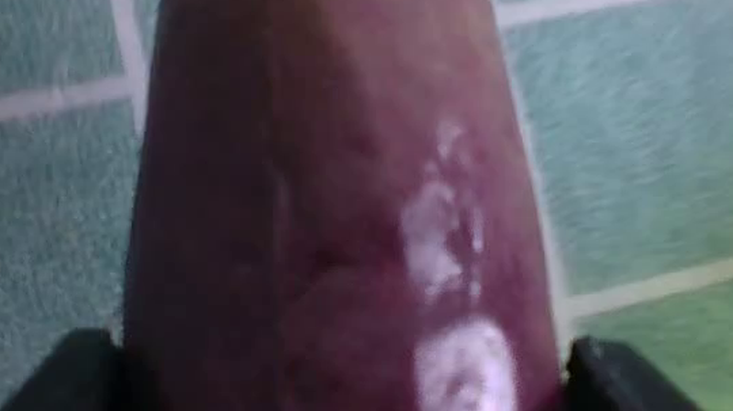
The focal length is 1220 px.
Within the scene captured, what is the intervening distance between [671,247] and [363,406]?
8.9 centimetres

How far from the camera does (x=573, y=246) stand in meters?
0.163

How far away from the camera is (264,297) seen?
0.091m

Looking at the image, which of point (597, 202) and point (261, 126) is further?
point (597, 202)

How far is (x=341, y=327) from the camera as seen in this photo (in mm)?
90

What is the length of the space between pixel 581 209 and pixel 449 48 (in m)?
0.071

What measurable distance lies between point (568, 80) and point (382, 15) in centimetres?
7.5

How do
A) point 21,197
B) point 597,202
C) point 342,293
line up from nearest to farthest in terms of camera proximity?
point 342,293, point 21,197, point 597,202

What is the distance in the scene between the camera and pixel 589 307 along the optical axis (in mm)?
163

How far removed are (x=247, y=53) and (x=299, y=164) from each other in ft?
0.035

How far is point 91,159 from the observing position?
14.7 cm

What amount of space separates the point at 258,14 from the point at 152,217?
0.75 inches

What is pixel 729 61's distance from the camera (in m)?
0.173

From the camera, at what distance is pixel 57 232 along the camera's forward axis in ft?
0.475

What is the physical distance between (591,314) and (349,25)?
8.0 cm

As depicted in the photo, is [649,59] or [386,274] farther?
[649,59]

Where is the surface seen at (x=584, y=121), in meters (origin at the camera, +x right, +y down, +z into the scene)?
(0.029, -0.011, 0.165)

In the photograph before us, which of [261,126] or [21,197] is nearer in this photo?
[261,126]

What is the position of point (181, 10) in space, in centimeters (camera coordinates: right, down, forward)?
(-1.6, -1.7, 10.2)

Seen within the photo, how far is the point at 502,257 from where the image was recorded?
0.317 ft

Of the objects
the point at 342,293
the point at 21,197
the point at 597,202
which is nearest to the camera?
the point at 342,293

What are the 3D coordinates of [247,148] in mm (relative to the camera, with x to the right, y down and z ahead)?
(-9, -4, 94)

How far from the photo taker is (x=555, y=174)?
0.536 feet
